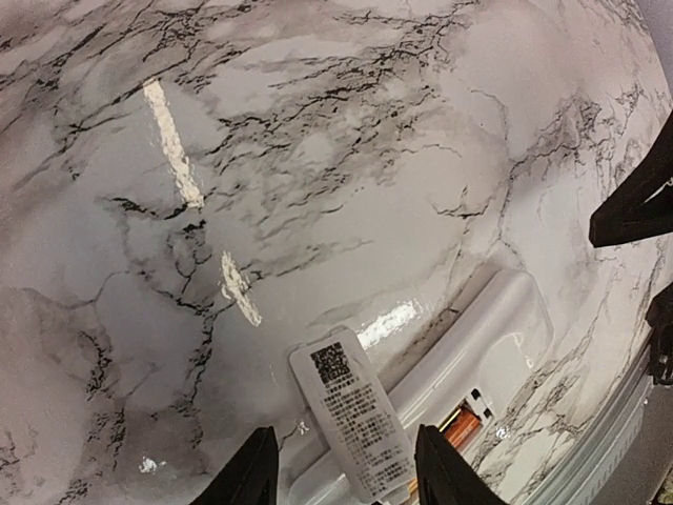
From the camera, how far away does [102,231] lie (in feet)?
0.28

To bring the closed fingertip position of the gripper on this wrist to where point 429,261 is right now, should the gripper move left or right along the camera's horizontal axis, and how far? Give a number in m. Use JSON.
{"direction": "right", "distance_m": 0.032}

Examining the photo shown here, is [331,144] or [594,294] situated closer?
[331,144]

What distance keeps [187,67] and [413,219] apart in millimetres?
94

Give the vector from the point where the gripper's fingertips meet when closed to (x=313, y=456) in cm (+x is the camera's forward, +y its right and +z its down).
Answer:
(2.3, -1.2, 1.9)

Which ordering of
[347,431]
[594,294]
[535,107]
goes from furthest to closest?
[594,294] > [535,107] > [347,431]

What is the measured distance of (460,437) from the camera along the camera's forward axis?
4.66 inches

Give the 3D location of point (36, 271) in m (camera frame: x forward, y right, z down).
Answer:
(0.078, -0.091, 0.003)

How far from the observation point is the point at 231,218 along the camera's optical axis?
0.336ft

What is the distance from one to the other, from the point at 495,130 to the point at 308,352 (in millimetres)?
125

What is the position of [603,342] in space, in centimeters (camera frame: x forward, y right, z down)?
(20.0, 18.4, 5.8)

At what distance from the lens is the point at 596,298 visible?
7.52 inches

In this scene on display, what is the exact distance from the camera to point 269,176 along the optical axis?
0.11m

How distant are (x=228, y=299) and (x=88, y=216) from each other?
50 mm

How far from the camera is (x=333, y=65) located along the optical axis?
0.11m

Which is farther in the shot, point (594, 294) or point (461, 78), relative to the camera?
point (594, 294)

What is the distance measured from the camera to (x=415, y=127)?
0.13 m

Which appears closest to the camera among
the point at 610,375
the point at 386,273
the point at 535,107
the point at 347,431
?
the point at 347,431

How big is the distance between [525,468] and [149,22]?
0.928 feet

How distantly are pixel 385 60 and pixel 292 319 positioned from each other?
101 mm

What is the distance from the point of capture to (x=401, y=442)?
0.10 metres

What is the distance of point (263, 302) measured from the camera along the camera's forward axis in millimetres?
107

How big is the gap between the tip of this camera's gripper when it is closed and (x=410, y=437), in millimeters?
29

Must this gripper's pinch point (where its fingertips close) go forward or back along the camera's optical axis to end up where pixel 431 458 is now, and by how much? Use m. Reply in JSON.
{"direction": "back", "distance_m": 0.017}

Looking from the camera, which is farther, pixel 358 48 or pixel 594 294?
pixel 594 294

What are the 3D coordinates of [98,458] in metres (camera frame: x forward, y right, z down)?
(0.085, -0.081, 0.065)

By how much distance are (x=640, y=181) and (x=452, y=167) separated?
7.4 centimetres
